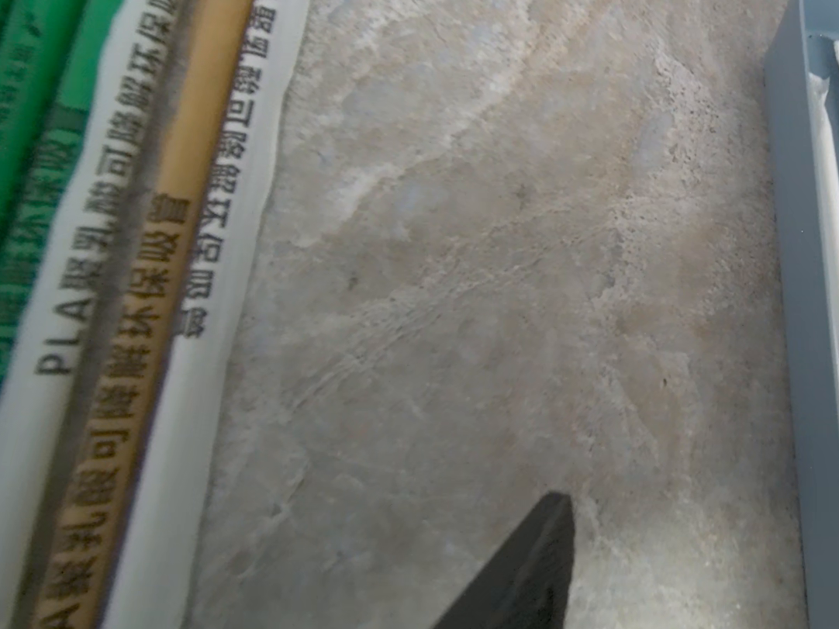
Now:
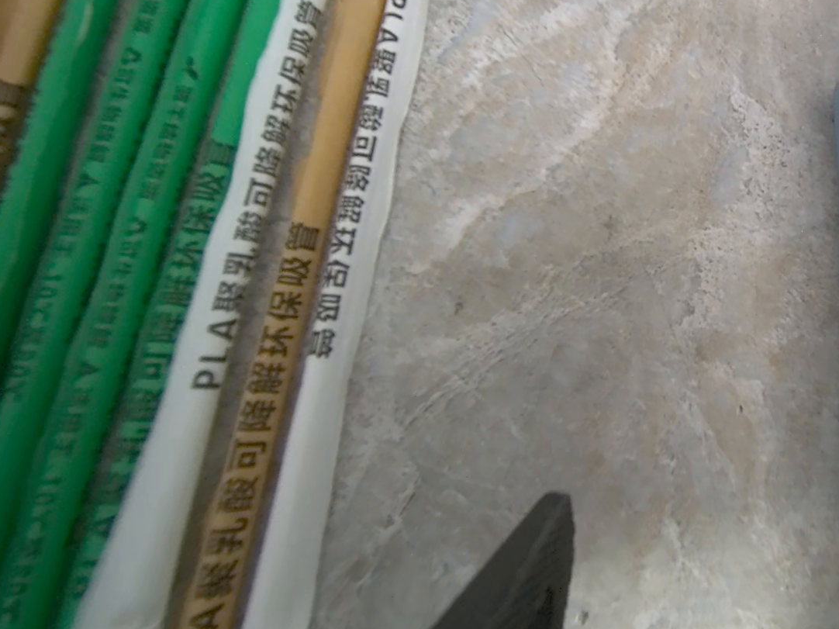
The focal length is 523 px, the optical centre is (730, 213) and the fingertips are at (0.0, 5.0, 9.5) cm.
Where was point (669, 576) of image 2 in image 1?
[586, 555]
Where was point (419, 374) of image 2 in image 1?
[308, 354]
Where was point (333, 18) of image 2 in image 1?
out of view
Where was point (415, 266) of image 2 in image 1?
[303, 240]
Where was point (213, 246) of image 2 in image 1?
[62, 219]
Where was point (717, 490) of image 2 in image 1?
[639, 466]
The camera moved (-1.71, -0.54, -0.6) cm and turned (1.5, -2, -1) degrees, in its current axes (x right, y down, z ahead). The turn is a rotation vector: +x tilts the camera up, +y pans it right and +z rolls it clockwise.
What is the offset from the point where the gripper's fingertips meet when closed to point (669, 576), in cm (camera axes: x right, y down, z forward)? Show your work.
Match in image 1: (586, 555)
Lens distortion: small
Without the rotation = (586, 555) rotated by (-1.5, 2, 1) degrees = (597, 569)
Disparity in x = 597 − 669 = -72 px
Pixels from centre = 597 − 730 = -133 px
Depth = (focal length × move right − pixels from centre × move ahead) / disparity = (523 × (-1.71) − (-133) × (-0.6)) / (-72) = (-894.33 − 79.8) / (-72) = -974.13 / (-72) = 13.5 cm
Right of the camera ≈ -1.6 cm
Down from the camera ≈ 8.8 cm
From the fingertips = (right, down, depth) − fingertips = (-1.6, 8.8, 13.5) − (0.0, 5.0, 9.5) = (-1.6, 3.8, 4.0) cm
Would the fingertips close on that exact spot? no
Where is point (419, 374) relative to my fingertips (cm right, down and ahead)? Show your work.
Match in image 1: (308, 354)
Lens distortion: small
Without the rotation = (308, 354) rotated by (-1.5, 2, 1) degrees = (332, 358)
Disparity in x = 332 − 419 = -87 px
Pixels from centre = 332 − 730 = -398 px
Depth = (focal length × move right − pixels from centre × move ahead) / disparity = (523 × (-1.71) − (-398) × (-0.6)) / (-87) = (-894.33 − 238.8) / (-87) = -1133.13 / (-87) = 13.0 cm
Right of the camera ≈ -7.7 cm
Down from the camera ≈ 3.7 cm
From the fingertips = (right, down, depth) − fingertips = (-7.7, 3.7, 13.0) − (0.0, 5.0, 9.5) = (-7.7, -1.3, 3.5) cm
Would the fingertips close on that exact spot? no
